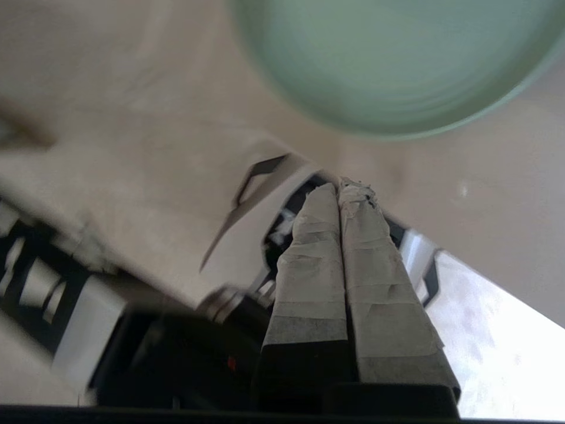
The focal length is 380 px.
What's the depth to pixel <36, 73>?
A: 2 ft B: 11 ft C: 5 ft

C

How far back from the lens is pixel <62, 143>? A rough figure will do.

5 ft

What distance is pixel <47, 167> from the camera at?
A: 11 ft B: 5 ft C: 23 ft

B

Is pixel <544, 169> more in the foreground than pixel <241, 109>?
A: No B: Yes

B

Please estimate how far pixel <546, 102> lies from pixel <62, 143>.
A: 6 ft B: 4 ft

A

